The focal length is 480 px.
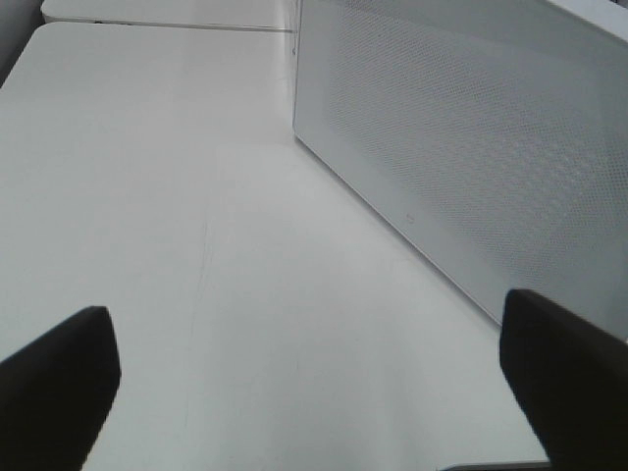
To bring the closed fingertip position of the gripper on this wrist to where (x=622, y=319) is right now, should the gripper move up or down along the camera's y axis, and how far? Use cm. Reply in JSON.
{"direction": "down", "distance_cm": 3.2}

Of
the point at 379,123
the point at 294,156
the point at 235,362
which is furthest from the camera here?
the point at 294,156

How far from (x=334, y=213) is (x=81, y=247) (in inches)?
9.06

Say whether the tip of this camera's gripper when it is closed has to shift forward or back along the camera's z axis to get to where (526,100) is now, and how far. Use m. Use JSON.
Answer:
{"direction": "forward", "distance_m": 0.165}

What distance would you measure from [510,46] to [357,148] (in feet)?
0.614

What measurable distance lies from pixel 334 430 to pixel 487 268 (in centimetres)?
16.6

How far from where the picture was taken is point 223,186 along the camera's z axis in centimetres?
48.6

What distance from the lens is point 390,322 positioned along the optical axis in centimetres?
40.2

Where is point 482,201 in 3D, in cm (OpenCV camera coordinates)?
(12.2, -0.9, 34.9)

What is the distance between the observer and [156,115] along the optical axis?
1.804 feet

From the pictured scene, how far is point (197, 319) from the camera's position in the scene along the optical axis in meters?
0.390

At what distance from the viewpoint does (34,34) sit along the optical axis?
2.086 ft

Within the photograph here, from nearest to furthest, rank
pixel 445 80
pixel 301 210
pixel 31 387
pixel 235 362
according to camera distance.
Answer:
1. pixel 31 387
2. pixel 445 80
3. pixel 235 362
4. pixel 301 210

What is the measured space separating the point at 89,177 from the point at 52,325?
162 millimetres

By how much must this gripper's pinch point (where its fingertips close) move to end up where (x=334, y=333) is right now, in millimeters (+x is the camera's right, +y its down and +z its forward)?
(18, 64, 270)

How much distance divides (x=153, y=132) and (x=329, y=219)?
220mm

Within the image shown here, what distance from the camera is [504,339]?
121 millimetres

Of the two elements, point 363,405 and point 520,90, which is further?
point 363,405

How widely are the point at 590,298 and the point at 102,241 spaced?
383 mm

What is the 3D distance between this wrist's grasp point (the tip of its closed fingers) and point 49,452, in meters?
0.059

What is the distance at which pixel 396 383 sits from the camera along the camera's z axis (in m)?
0.368

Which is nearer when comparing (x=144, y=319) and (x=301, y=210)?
(x=144, y=319)

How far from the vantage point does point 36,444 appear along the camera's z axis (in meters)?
0.088

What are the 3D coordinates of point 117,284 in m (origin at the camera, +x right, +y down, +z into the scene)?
(-0.162, 0.058, 0.406)

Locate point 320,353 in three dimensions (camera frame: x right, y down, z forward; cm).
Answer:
(0.6, 10.9, 37.9)

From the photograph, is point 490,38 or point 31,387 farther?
point 490,38

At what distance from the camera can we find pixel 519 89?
28.6 cm
